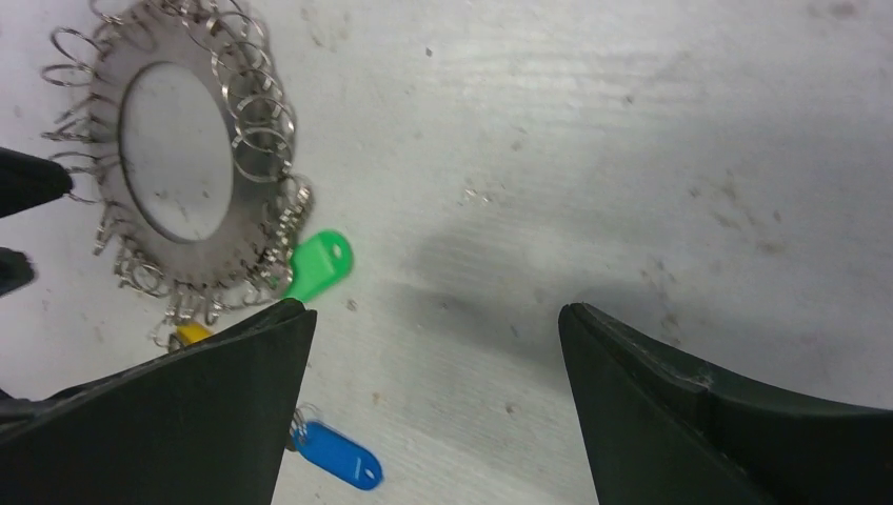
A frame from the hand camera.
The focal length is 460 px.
Q: Sweeping a ruler's edge top-to-bottom across the picture, which object does it meet first, the blue tag at pixel (x=330, y=451) or the green-tagged key at pixel (x=323, y=255)?
A: The green-tagged key.
Q: If I slice the image with a vertical cut through the gripper, which piece, right or left, would contain the green-tagged key at pixel (x=323, y=255)?
A: Left.
